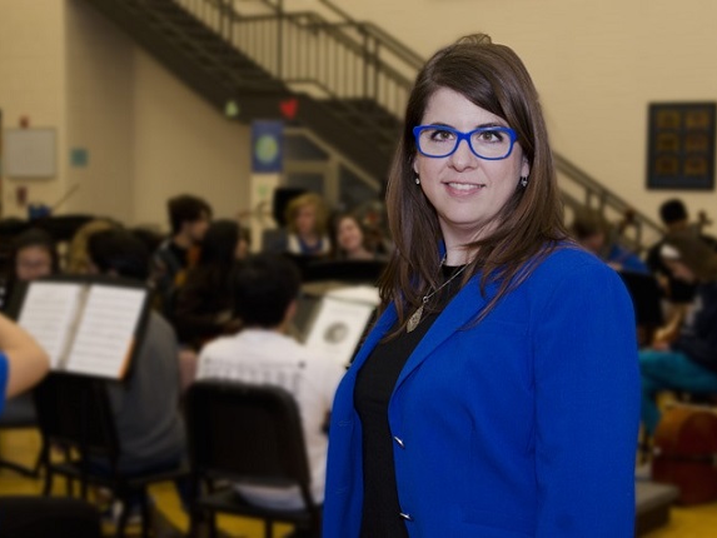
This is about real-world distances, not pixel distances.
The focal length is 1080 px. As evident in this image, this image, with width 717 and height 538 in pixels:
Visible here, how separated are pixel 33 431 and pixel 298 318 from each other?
3553 millimetres

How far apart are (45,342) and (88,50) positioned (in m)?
10.7

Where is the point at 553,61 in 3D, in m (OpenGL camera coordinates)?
(2.06, 2.19, -11.42)

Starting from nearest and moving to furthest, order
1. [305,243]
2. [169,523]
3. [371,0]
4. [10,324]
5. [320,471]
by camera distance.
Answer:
[10,324] < [320,471] < [169,523] < [305,243] < [371,0]

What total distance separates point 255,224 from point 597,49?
4117 millimetres

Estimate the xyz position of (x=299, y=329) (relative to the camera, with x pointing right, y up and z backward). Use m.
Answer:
(-0.26, -0.27, -4.74)

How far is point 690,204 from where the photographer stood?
11.5 m

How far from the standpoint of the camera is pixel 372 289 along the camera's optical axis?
4.71m

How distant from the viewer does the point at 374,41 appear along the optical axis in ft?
42.7

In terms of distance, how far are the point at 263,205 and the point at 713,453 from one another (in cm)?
604

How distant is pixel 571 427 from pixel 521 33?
29.6 ft

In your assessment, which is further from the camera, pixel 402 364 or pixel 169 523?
pixel 169 523

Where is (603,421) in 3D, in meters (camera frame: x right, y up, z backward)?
(0.33, -0.21, -1.46)

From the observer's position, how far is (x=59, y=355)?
403 centimetres

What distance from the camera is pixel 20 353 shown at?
2.61 metres

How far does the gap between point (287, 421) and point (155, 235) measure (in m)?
7.76

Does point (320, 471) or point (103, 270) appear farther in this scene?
point (103, 270)

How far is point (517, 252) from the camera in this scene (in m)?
1.59

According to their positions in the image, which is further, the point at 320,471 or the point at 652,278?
the point at 652,278

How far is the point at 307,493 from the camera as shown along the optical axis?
12.1ft

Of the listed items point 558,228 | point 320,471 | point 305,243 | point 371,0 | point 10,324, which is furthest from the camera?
point 371,0

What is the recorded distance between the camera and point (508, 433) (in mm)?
1537

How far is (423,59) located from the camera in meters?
12.9
